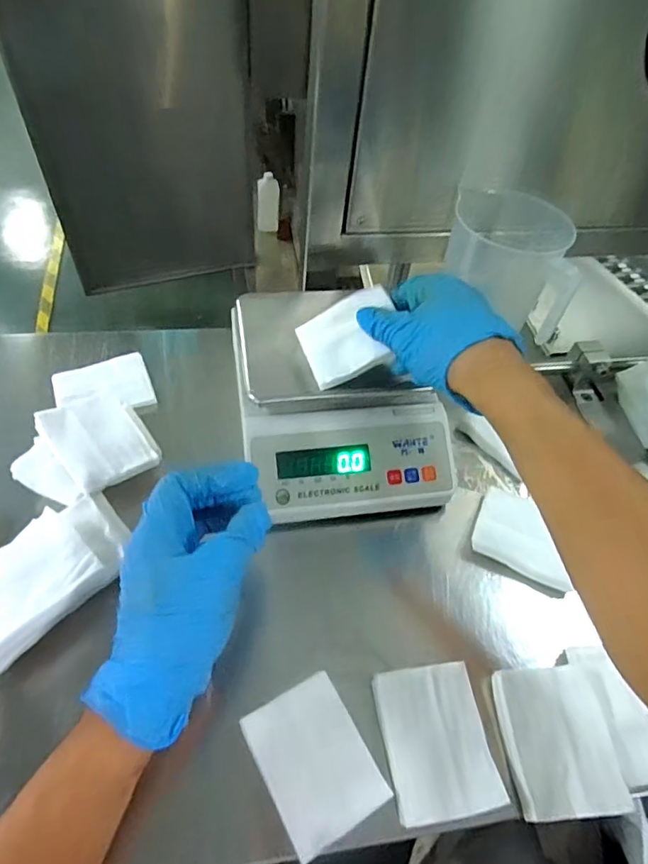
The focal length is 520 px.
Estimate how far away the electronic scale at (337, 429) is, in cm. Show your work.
Endpoints: (339, 291), (339, 520)
Actual span ≈ 22.4 cm
Span in pixels = 520 - 291 = 229 px
Depth = focal length · actual span / span in pixels = 520 · 22.4 / 229 = 50.9 cm
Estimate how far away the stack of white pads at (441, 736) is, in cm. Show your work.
Endpoints: (425, 665), (458, 821)
Actual span ≈ 11.1 cm
Span in pixels = √((458 - 425)² + (821 - 665)²) = 159 px
Depth = focal length · actual span / span in pixels = 520 · 11.1 / 159 = 36.3 cm
